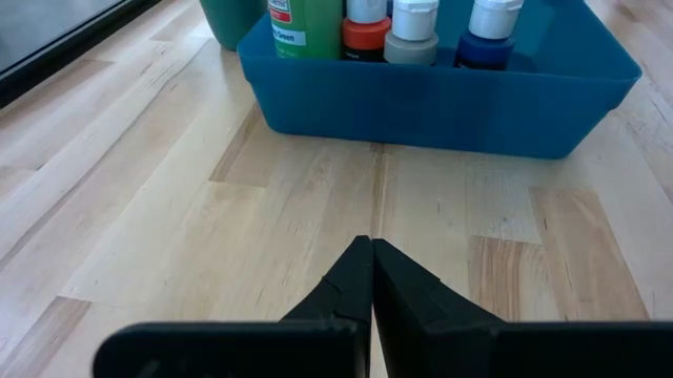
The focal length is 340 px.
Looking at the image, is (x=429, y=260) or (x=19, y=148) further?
(x=19, y=148)

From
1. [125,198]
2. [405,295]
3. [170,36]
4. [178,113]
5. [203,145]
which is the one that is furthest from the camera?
[170,36]

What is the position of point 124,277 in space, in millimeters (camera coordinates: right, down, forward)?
(-123, 49, 192)

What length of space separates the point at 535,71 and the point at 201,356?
0.386m

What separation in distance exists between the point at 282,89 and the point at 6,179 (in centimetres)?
21.5

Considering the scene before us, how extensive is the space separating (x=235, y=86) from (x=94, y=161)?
0.443 ft

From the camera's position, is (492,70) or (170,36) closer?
(492,70)

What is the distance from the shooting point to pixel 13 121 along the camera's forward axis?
0.297m

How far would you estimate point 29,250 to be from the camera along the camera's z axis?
0.679ft

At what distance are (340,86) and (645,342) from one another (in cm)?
21.0

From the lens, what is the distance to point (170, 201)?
23.0 centimetres

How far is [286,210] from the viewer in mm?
222

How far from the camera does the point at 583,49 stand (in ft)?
0.855

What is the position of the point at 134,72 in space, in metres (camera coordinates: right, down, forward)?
(-0.213, -0.124, 0.350)

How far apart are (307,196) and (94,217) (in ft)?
0.464

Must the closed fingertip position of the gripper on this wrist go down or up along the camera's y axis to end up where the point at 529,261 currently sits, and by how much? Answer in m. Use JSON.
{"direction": "down", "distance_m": 0.021}

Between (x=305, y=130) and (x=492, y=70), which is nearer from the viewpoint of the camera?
(x=492, y=70)

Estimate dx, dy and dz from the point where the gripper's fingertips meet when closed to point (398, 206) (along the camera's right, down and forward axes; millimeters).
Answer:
(28, -10, 113)

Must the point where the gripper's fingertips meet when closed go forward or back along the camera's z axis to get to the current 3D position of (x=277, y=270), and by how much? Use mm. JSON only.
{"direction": "forward", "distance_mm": 84}

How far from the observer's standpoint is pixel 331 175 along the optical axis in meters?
0.243

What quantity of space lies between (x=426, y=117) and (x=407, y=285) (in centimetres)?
18.1

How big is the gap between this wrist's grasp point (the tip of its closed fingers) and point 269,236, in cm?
11.3

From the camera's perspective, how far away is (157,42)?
1.303 ft

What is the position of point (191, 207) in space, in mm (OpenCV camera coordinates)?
(-99, 10, 226)

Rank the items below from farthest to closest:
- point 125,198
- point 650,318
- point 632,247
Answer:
point 125,198, point 632,247, point 650,318

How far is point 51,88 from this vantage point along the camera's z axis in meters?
0.333

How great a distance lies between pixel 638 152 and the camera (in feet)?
0.826
